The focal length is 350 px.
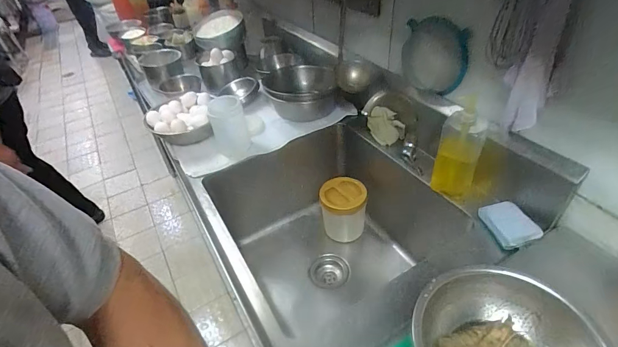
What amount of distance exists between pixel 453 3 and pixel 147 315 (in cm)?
113.3

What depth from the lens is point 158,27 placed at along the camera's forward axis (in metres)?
1.685

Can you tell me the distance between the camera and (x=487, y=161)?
736 millimetres

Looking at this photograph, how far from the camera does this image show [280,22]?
1403 millimetres

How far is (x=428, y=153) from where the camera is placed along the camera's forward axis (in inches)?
37.59

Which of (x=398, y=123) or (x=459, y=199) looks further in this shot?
(x=398, y=123)

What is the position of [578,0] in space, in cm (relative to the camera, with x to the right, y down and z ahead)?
(40.4, -26.0, 51.8)

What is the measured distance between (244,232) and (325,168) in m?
0.335

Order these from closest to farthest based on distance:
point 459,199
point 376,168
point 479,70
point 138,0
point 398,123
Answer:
point 479,70
point 459,199
point 398,123
point 376,168
point 138,0

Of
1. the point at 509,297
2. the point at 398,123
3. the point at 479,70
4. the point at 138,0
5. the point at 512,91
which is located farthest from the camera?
the point at 138,0

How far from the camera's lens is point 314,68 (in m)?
1.173

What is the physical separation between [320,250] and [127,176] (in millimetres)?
1941

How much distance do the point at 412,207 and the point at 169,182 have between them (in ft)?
5.748

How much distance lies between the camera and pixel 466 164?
757mm

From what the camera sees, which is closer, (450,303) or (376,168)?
(450,303)

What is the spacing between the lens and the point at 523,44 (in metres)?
0.605

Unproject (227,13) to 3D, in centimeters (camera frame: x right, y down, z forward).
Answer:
(-32.8, -63.9, 138.1)

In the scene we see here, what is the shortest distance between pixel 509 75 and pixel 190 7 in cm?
149.4

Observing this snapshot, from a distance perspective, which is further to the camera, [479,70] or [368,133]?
[368,133]

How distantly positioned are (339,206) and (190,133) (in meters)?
0.480

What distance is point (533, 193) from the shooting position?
700 mm

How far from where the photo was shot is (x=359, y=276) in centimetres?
106.3

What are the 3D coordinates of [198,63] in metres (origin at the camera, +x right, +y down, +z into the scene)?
(-0.414, -0.412, 1.293)
